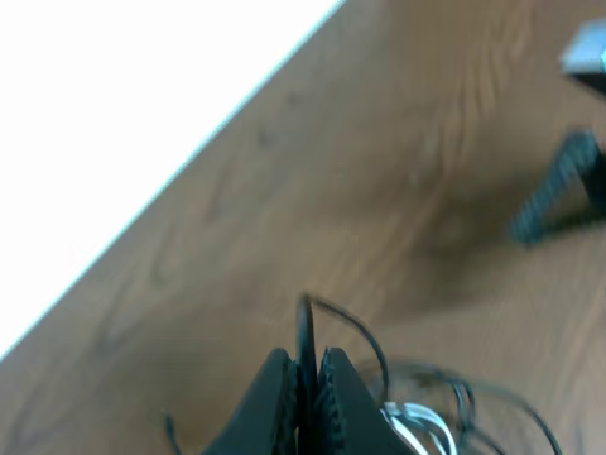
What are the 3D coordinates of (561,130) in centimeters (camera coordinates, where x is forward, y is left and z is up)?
(49.5, -31.7, 11.9)

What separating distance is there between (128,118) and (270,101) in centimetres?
22.5

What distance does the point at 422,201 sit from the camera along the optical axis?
18.67 inches

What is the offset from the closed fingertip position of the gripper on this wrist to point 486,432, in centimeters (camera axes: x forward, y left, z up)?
(23.4, -14.9, -13.4)

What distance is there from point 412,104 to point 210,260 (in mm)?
350

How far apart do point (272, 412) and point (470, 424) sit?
33.4 cm

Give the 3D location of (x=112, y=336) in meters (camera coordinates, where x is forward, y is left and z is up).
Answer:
(0.450, 0.208, -0.120)

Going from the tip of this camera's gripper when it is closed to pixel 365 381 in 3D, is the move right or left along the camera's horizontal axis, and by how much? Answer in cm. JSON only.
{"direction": "right", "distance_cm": 5.6}

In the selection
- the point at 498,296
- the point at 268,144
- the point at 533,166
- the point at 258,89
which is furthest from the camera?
the point at 258,89

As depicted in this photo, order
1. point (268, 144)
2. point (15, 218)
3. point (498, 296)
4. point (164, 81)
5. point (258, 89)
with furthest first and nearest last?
1. point (258, 89)
2. point (268, 144)
3. point (164, 81)
4. point (15, 218)
5. point (498, 296)

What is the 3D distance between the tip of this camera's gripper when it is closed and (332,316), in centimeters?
32.5

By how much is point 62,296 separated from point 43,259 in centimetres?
5.7

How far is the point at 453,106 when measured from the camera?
555 millimetres

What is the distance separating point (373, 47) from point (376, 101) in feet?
0.465

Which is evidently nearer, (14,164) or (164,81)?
(14,164)

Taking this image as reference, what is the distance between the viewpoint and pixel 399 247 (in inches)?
17.53

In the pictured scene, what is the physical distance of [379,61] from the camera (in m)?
0.647

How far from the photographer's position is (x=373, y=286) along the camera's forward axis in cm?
42.4

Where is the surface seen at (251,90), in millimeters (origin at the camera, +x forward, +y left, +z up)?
(661, 82, 221)

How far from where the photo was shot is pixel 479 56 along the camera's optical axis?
1.992 feet

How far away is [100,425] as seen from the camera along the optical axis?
395mm

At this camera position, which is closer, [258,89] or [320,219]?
[320,219]

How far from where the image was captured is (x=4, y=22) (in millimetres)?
367

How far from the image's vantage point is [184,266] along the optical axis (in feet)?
1.599

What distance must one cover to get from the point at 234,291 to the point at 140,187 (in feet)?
0.671

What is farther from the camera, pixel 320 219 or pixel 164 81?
pixel 164 81

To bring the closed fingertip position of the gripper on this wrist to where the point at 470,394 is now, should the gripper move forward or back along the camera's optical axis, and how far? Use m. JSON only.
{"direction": "forward", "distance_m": 0.252}
